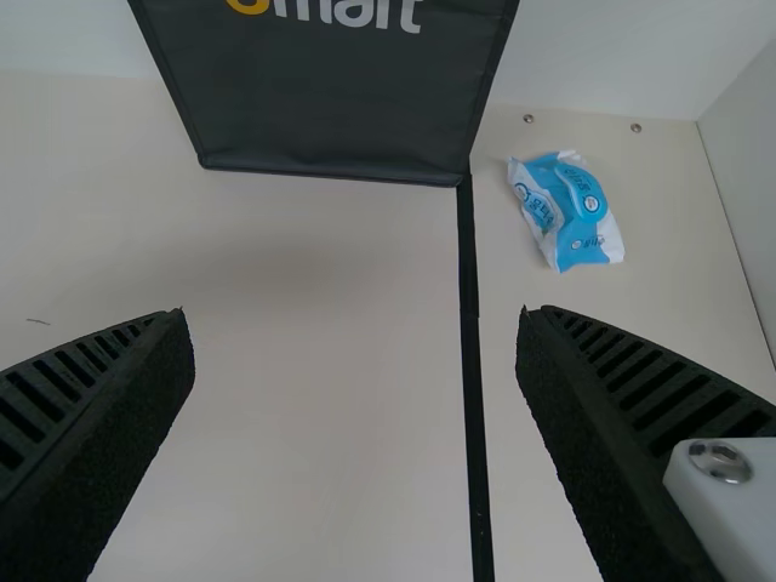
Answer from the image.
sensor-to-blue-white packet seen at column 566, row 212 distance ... 46.4 cm
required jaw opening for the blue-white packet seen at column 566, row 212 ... 7.9 cm
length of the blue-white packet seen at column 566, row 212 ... 12.7 cm
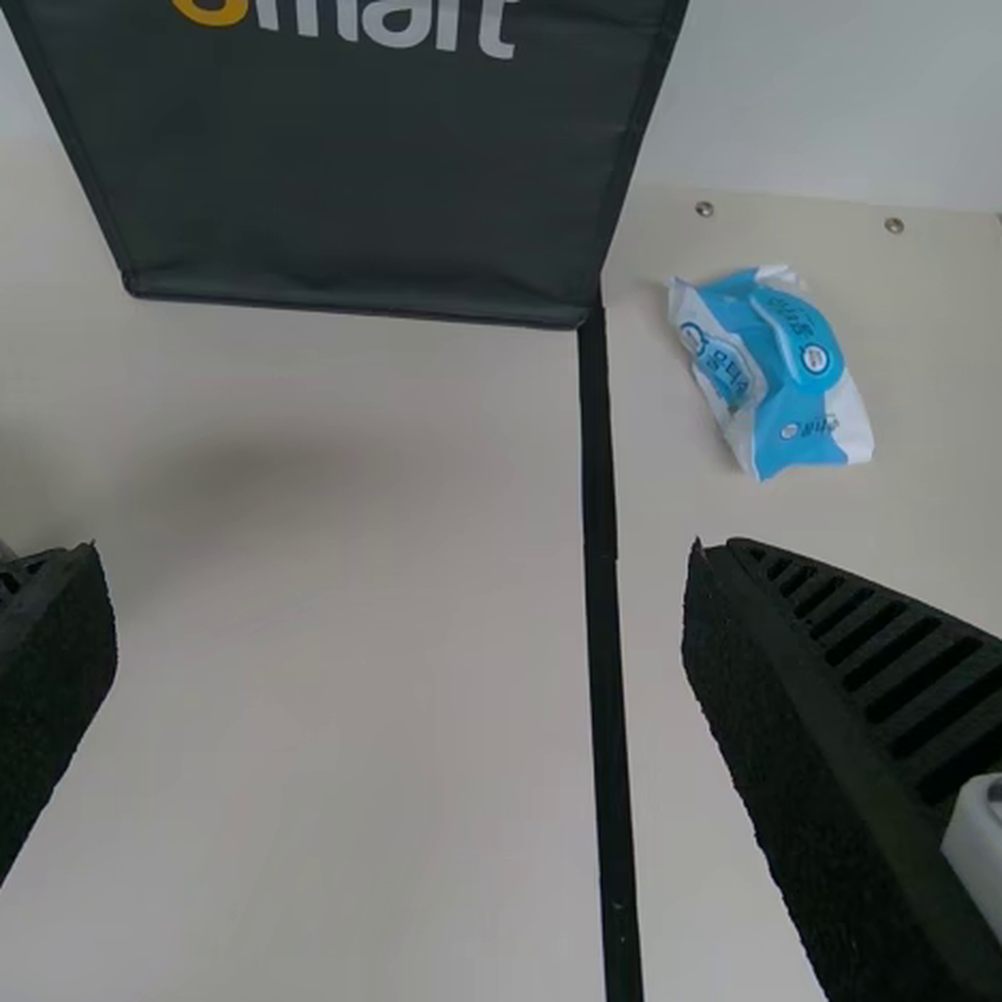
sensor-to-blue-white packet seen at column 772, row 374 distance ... 46.5 cm
